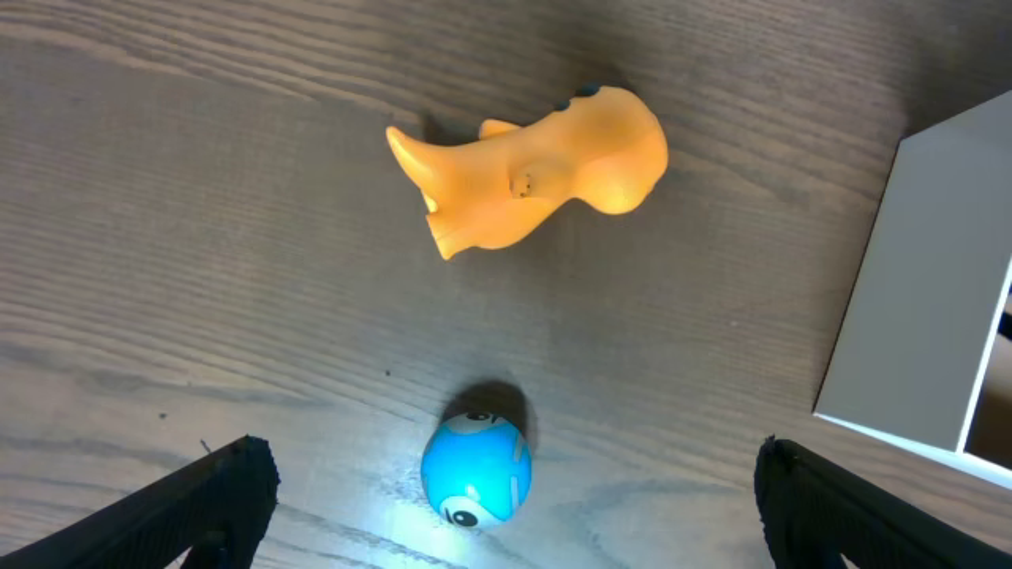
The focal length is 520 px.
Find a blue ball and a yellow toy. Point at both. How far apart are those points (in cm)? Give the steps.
Blue ball: pixel (476, 459), depth ≈ 25.3 cm
Yellow toy: pixel (589, 155), depth ≈ 26.3 cm
Offset across the image ≈ 16.2 cm
Depth offset = 26.3 - 25.3 = 1.0 cm
Straight-line distance = √(offset across the image² + depth offset²) = √(16.2² + 1.0²) = 16.2 cm
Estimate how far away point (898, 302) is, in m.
0.271
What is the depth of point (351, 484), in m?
0.305
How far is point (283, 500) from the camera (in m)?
0.304
